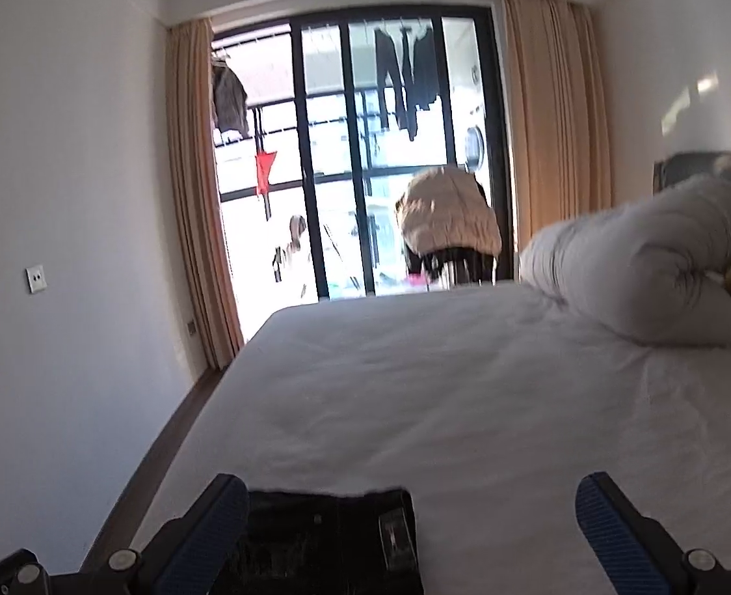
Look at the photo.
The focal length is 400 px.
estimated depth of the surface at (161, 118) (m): 2.05
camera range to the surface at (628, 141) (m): 1.96
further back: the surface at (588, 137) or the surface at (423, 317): surface at (588, 137)
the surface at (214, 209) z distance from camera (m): 2.35
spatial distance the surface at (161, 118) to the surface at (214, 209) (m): 0.71
